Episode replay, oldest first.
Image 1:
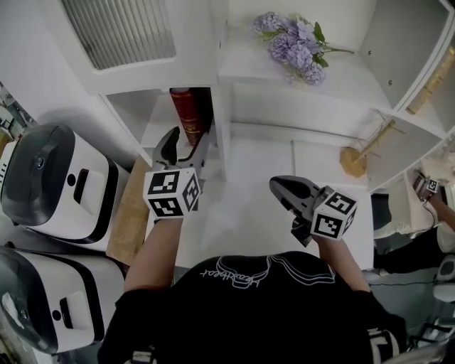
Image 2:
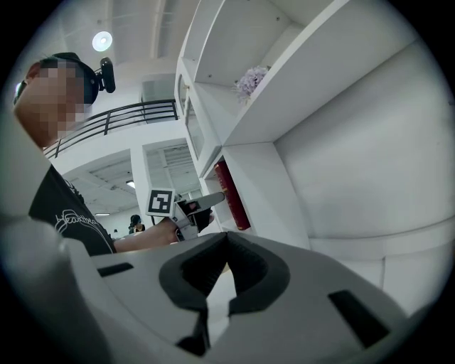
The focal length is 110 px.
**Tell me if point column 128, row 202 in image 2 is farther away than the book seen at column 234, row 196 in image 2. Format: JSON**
{"estimate": true}

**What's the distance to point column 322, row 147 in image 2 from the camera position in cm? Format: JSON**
{"estimate_cm": 26}

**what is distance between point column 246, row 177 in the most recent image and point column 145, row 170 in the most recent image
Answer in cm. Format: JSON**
{"estimate_cm": 171}

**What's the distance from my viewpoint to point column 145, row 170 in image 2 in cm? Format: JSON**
{"estimate_cm": 140}

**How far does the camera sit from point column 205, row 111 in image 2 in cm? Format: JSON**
{"estimate_cm": 30}

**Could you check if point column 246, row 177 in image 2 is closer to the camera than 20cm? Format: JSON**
{"estimate": false}

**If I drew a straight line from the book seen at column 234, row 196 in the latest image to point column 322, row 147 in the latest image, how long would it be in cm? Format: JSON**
{"estimate_cm": 31}

